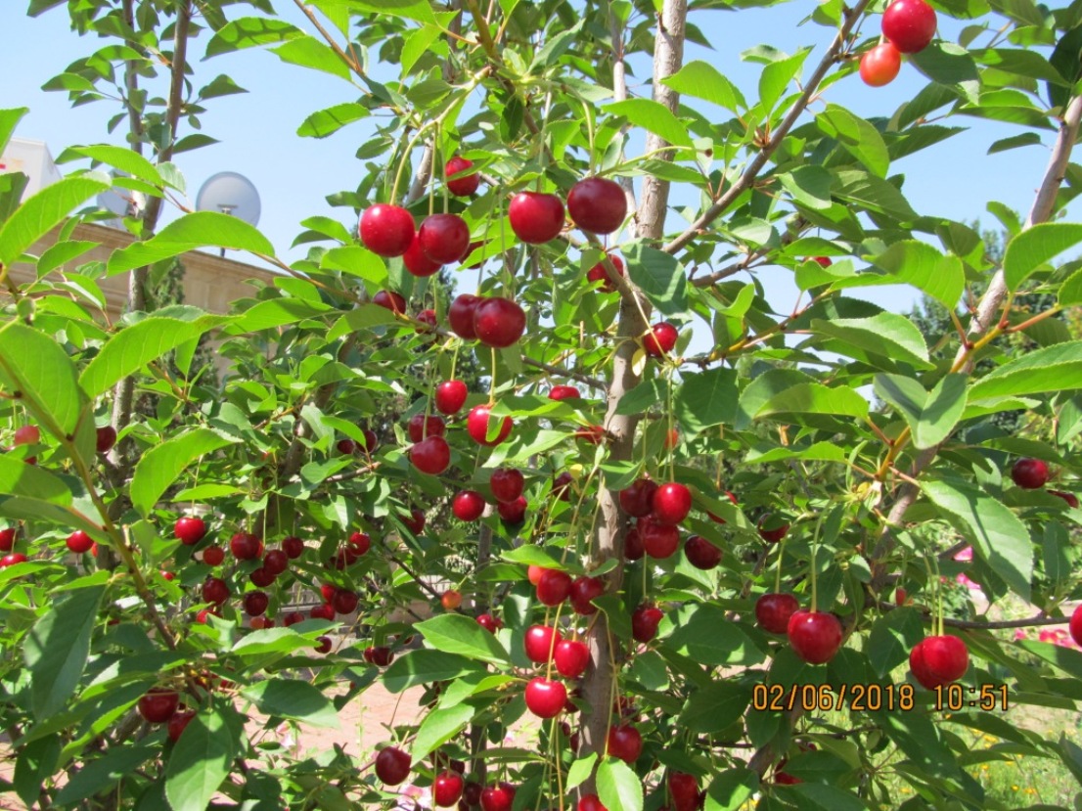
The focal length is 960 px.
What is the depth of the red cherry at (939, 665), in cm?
36.7
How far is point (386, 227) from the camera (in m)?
0.366
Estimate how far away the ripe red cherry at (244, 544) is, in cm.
57.9
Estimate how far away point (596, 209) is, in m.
0.352
